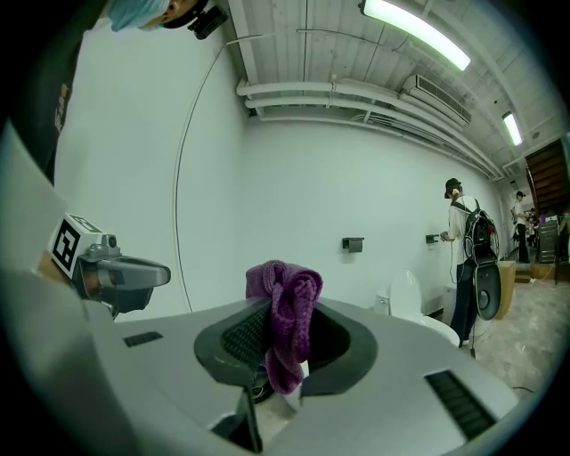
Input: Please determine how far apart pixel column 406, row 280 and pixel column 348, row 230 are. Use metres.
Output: ~0.69m
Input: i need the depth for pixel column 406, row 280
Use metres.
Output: ~0.86m
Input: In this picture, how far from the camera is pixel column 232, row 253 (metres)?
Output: ~1.20m
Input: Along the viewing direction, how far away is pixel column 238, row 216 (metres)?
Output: ~1.29m
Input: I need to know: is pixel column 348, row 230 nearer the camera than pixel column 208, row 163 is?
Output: No
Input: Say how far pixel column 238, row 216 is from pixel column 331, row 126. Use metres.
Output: ~1.58m
